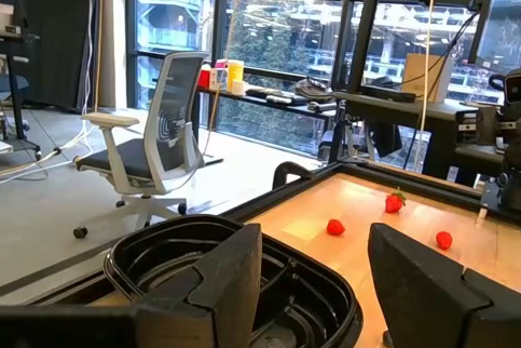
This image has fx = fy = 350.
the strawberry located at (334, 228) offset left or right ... Right by 65 millimetres.
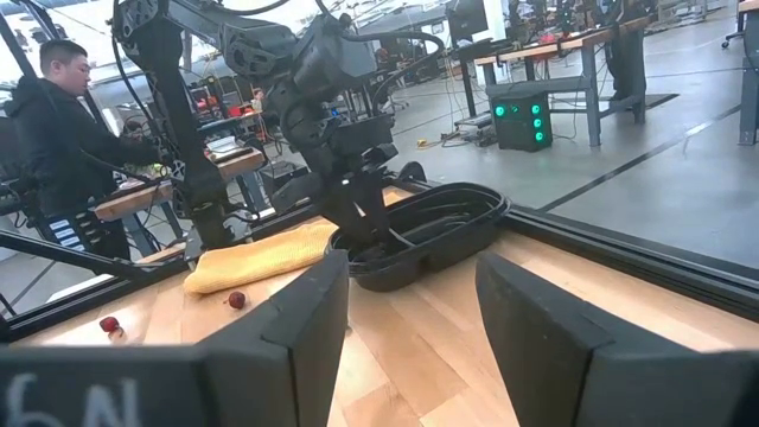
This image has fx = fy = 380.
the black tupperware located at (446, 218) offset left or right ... Right by 85 millimetres.
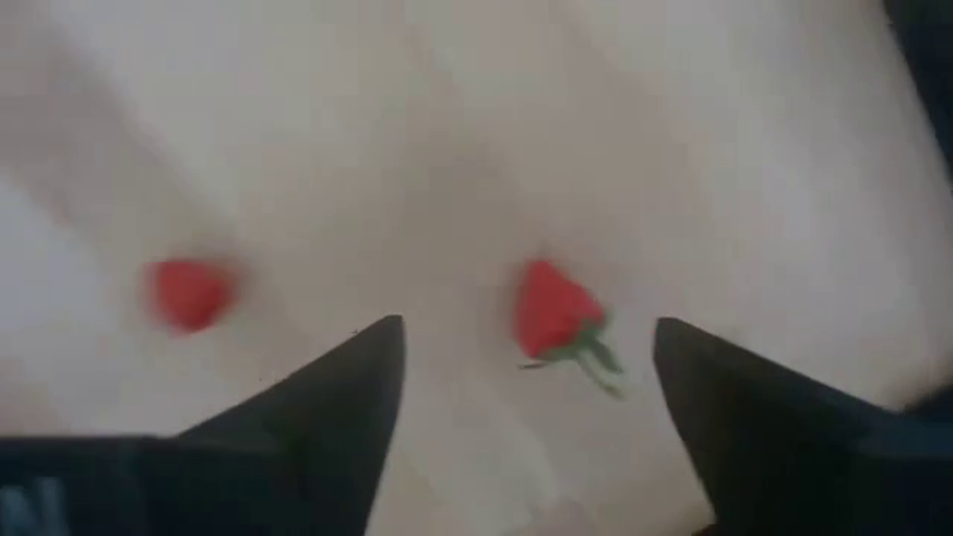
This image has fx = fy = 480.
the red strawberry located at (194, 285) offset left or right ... Left by 104 millimetres.
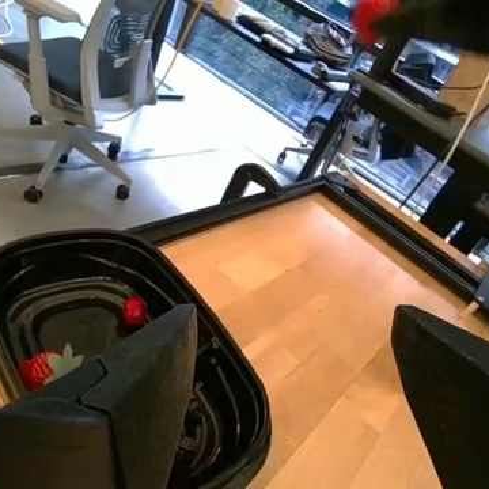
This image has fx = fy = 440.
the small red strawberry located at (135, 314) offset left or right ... Left by 102 millimetres.
